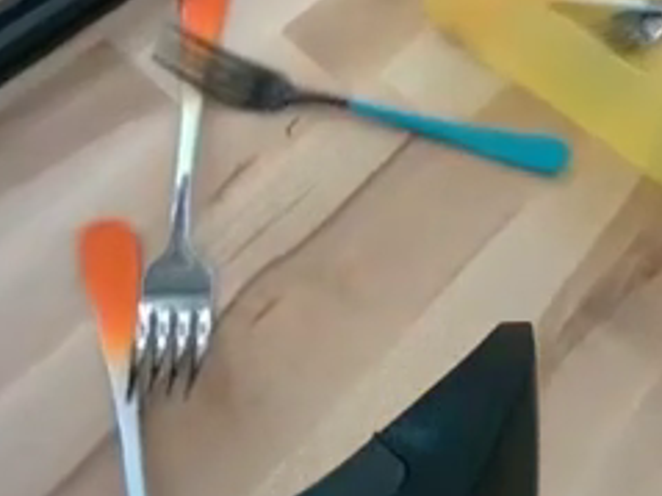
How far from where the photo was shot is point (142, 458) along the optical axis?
1.116 feet

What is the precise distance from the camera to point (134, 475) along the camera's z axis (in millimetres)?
336

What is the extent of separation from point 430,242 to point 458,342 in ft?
0.141

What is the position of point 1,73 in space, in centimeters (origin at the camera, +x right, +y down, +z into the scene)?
(-12.4, -6.9, 38.9)

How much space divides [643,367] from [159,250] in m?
0.194

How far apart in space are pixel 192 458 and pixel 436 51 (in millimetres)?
196

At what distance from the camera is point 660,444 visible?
33.6 centimetres

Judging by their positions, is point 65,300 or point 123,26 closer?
point 65,300

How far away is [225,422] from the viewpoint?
0.344 metres

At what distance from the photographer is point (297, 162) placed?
15.01 inches

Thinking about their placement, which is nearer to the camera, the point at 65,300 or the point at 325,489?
the point at 325,489

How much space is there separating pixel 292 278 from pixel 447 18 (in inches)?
5.27

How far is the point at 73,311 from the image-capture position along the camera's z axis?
36.0 centimetres

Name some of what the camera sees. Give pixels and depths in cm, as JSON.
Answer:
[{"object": "teal-handled fork", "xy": [372, 117], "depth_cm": 38.8}]

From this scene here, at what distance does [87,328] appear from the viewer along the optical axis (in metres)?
0.357

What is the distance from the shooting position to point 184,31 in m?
0.398

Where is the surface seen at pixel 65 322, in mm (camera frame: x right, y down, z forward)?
(-92, 26, 358)
